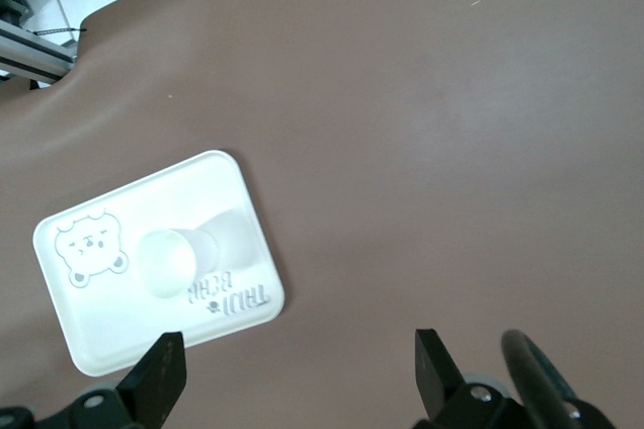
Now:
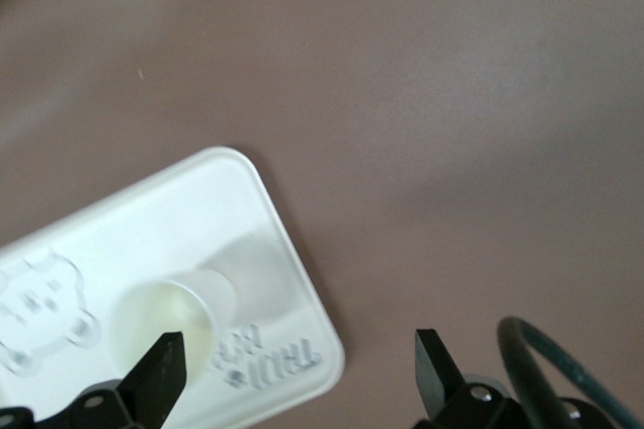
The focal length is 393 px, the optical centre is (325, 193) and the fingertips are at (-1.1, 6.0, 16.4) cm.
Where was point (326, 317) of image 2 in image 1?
[275, 272]
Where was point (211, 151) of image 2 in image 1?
[210, 151]
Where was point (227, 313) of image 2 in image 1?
[211, 261]
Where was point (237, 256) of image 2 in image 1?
[221, 224]
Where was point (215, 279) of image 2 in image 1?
[205, 238]
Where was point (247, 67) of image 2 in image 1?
[239, 96]
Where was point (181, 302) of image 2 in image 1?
[181, 247]
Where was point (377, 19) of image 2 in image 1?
[329, 69]
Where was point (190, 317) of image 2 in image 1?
[185, 258]
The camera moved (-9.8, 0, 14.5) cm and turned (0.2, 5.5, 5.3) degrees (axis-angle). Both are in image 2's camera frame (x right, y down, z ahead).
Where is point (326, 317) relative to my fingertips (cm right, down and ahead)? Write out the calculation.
In image 1: (275, 272)
Lens distortion: small
With the camera's turn undone = (275, 272) rotated by (-0.2, -5.5, -5.3) degrees = (244, 281)
Shift in x = 244 - 326 = -82 px
Pixels from centre = 244 - 325 = -81 px
Depth = (focal length * move right - pixels from centre * move ahead) / shift = (393 * (-9.8) - (-81) * 14.5) / (-82) = (-3851.4 - (-1174.5)) / (-82) = -2676.9 / (-82) = 32.6 cm
Right of the camera = (x - centre x) * depth / focal length = (326 - 325) * 32.6 / 393 = 0.1 cm
Down from the camera = (y - centre y) * depth / focal length = (317 - 193) * 32.6 / 393 = 10.3 cm
From the fingertips = (right, down, depth) - fingertips = (0.1, 10.3, 32.6) - (-1.1, 6.0, 16.4) = (1.2, 4.3, 16.2) cm
Between the fingers? no
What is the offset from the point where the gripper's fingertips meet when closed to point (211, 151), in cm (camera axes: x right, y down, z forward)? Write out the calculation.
In image 1: (210, 151)
Lens distortion: small
With the camera's turn undone = (210, 151) rotated by (-0.2, -5.5, -5.3) degrees = (164, 164)
Shift in x = 164 - 211 = -47 px
Pixels from centre = 164 - 325 = -161 px
Depth = (focal length * move right - pixels from centre * move ahead) / shift = (393 * (-9.8) - (-161) * 14.5) / (-47) = (-3851.4 - (-2334.5)) / (-47) = -1516.9 / (-47) = 32.3 cm
Right of the camera = (x - centre x) * depth / focal length = (211 - 325) * 32.3 / 393 = -9.4 cm
Down from the camera = (y - centre y) * depth / focal length = (151 - 193) * 32.3 / 393 = -3.5 cm
From the fingertips = (right, down, depth) - fingertips = (-9.4, -3.5, 32.3) - (-1.1, 6.0, 16.4) = (-8.3, -9.5, 15.9) cm
Between the fingers? no
